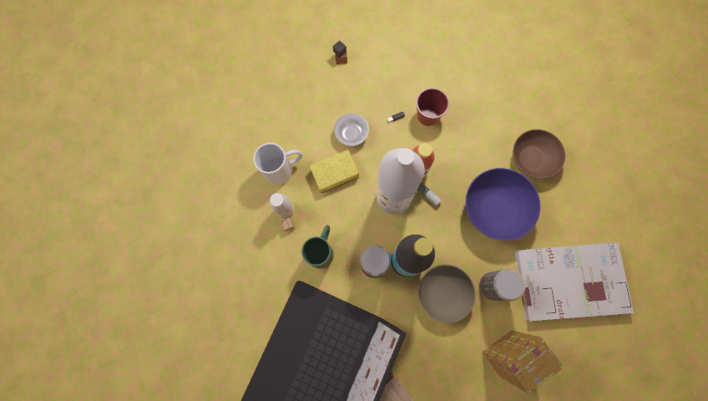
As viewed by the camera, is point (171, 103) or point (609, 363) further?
point (171, 103)

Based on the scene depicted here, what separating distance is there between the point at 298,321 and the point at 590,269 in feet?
2.26

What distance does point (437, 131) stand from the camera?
1079 mm

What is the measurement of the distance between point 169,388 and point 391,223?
0.64 m

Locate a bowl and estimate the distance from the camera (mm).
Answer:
[503, 204], 1028 mm

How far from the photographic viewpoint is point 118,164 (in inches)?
42.57

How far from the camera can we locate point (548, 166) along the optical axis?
1040 millimetres

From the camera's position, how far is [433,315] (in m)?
0.95

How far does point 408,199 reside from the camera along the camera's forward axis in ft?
2.94

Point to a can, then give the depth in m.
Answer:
(375, 261), 0.888 m

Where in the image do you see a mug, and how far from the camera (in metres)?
(272,160), 1.069 metres

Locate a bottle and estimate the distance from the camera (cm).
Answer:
(412, 256), 77.4 cm

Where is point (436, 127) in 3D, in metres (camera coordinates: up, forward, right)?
(0.190, 1.082, 0.214)

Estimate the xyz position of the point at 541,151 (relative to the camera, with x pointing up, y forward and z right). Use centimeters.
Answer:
(12.4, 105.6, 47.5)

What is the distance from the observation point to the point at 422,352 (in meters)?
0.96

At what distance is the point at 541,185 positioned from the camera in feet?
3.41

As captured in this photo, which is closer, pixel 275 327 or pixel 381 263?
pixel 381 263

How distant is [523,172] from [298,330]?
655 millimetres

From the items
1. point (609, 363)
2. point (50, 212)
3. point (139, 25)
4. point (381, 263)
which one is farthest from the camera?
point (139, 25)

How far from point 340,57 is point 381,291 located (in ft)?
2.01

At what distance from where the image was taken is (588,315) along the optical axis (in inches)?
37.14
